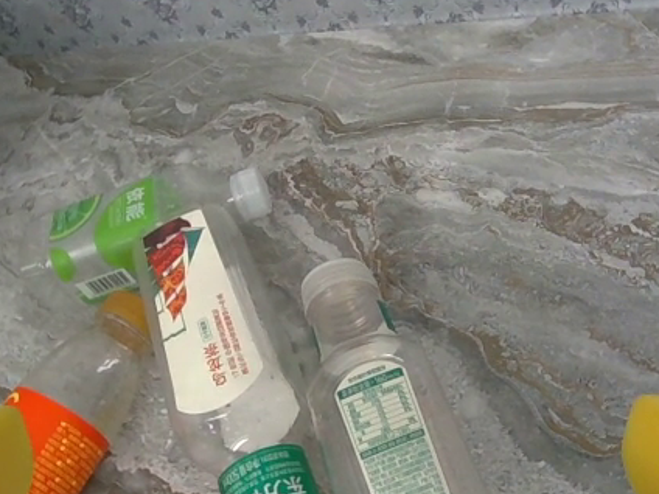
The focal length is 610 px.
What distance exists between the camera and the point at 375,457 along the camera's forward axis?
23.9 cm

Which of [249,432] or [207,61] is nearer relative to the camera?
[249,432]

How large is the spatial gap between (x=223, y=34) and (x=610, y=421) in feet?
1.666

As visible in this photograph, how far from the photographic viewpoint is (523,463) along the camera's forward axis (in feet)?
0.918

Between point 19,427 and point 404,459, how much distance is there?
0.170 meters

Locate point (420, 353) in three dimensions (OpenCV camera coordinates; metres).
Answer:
(0.040, 0.047, 0.274)

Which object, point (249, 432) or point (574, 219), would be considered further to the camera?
point (574, 219)

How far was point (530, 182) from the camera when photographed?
14.76 inches

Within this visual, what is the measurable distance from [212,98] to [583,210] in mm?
325

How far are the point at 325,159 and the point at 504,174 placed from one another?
128 mm

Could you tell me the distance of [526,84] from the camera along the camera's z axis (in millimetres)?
428

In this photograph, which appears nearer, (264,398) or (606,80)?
(264,398)

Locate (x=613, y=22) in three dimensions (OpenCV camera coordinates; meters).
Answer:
(0.213, -0.168, 0.444)

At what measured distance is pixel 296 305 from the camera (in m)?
0.367

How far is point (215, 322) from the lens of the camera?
29.3cm

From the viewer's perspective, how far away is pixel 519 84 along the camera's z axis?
1.412 feet

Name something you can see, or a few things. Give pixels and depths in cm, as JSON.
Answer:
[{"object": "red-and-white label", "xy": [202, 333], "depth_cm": 29.1}, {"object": "green-labelled bottle", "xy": [117, 235], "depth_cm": 36.7}]

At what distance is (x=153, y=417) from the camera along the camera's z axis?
1.139 feet
